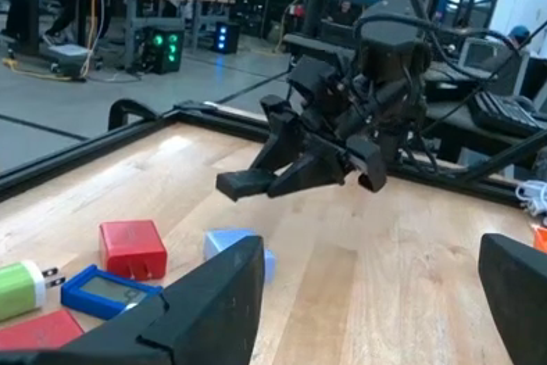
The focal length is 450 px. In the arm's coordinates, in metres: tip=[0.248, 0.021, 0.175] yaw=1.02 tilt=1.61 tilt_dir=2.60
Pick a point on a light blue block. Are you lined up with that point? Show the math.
Light blue block: pixel (221, 235)
Spot straight below the gripper: below the picture
Gap right in the picture ≈ -0.080 m
Gap up in the picture ≈ 0.279 m
Picture right, in the arm's axes = (cos(yaw), sin(yaw)) = (cos(1.02), sin(1.02)) = (0.523, 0.852)
Picture up, in the arm's axes = (-sin(yaw), cos(yaw)) = (-0.852, 0.523)
Move = gap right × picture right + gap up × picture up = -0.080 × (0.523, 0.852) + 0.279 × (-0.852, 0.523) = (-0.280, 0.078) m
Goal = tip + move = (0.248, 0.021) + (-0.280, 0.078) = (-0.032, 0.099) m
Distance to move = √((-0.280)² + 0.078²) = 0.291 m
Lined up (within 0.02 m)? 0.291 ≥ 0.02, so no
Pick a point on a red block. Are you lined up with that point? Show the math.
Red block: pixel (132, 247)
Spot straight below the gripper: below the picture
Gap right in the picture ≈ -0.141 m
Gap up in the picture ≈ 0.231 m
Picture right, in the arm's axes = (cos(yaw), sin(yaw)) = (cos(1.02), sin(1.02)) = (0.523, 0.852)
Picture up, in the arm's axes = (-sin(yaw), cos(yaw)) = (-0.852, 0.523)
Move = gap right × picture right + gap up × picture up = -0.141 × (0.523, 0.852) + 0.231 × (-0.852, 0.523) = (-0.271, 0.001) m
Goal = tip + move = (0.248, 0.021) + (-0.271, 0.001) = (-0.023, 0.022) m
Distance to move = √((-0.271)² + 0.001²) = 0.271 m
Lined up (within 0.02 m)? 0.271 ≥ 0.02, so no
